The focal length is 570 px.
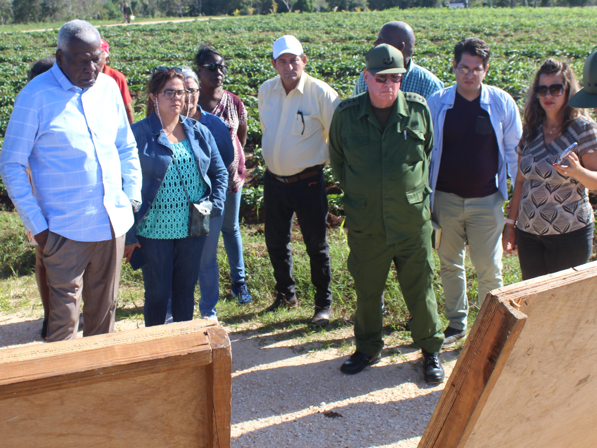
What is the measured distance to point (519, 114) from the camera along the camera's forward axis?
4223 millimetres

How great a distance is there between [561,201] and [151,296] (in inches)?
104

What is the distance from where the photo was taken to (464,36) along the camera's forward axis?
27.1 meters

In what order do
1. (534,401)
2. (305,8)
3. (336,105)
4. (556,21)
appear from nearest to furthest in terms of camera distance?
1. (534,401)
2. (336,105)
3. (556,21)
4. (305,8)

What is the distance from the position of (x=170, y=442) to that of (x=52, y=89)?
2319mm

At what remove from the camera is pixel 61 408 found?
103 cm

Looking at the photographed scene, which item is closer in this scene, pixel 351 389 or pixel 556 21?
pixel 351 389

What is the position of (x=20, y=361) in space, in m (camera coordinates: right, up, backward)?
(-0.49, -0.24, -0.98)

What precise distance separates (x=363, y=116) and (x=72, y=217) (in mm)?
1848

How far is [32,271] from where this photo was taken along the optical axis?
5.48m

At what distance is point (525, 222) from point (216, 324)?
308 cm

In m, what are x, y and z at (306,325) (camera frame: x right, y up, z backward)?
(0.06, -0.80, -4.56)

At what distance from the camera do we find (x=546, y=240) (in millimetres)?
3713

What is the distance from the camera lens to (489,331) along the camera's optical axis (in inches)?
45.7

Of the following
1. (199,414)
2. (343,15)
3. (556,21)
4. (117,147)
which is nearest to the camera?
(199,414)

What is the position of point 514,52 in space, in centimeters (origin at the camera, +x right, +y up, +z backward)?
(832, 667, -2235)

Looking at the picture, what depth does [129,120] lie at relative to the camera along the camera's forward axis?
4535mm

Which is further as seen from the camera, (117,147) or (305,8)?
(305,8)

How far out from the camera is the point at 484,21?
35.9 m

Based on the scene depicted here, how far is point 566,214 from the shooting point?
142 inches

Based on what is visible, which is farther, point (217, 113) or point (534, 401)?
point (217, 113)

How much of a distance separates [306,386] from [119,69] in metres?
20.7

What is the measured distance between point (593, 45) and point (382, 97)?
80.3 feet
